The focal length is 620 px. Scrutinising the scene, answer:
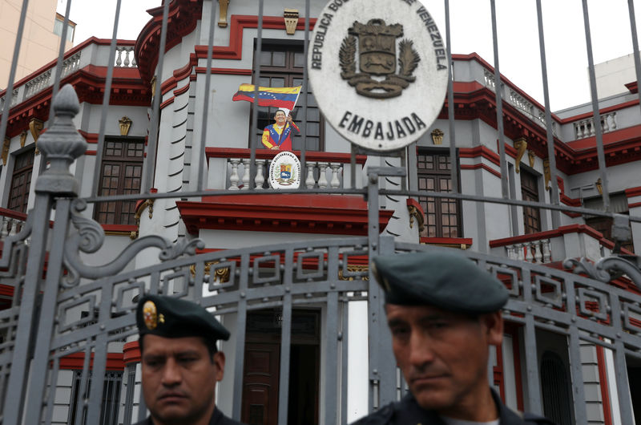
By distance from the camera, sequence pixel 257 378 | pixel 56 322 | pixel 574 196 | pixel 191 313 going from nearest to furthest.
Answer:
1. pixel 191 313
2. pixel 56 322
3. pixel 257 378
4. pixel 574 196

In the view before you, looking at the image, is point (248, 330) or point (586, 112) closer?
point (248, 330)

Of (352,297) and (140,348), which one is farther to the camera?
(352,297)

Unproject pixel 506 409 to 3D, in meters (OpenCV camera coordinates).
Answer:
(0.65, 0.69, 2.17)

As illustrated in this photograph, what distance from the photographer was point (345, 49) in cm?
366

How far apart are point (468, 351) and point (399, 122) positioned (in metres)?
1.87

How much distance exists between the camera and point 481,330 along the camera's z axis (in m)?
2.06

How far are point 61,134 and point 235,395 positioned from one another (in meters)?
1.79

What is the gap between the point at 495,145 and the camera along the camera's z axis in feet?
52.4

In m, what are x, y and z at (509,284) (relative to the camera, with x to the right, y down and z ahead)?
(3.86, 1.47, 12.72)

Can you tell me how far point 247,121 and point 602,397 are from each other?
8.93 m

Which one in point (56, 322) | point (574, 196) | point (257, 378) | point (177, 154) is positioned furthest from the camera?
point (574, 196)

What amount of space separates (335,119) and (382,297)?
104 cm

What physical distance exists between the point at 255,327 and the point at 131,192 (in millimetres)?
6653

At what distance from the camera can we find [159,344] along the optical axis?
8.93 ft

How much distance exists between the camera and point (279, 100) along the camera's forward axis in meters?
11.9

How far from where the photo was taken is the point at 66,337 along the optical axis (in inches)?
132

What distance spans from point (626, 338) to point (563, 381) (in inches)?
478

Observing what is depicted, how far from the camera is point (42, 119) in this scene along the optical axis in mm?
16312

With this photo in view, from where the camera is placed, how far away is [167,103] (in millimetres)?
13867

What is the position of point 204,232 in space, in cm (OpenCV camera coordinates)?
(-193, 34, 1034)

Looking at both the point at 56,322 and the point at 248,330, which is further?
the point at 248,330

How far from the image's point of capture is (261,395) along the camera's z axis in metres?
10.6
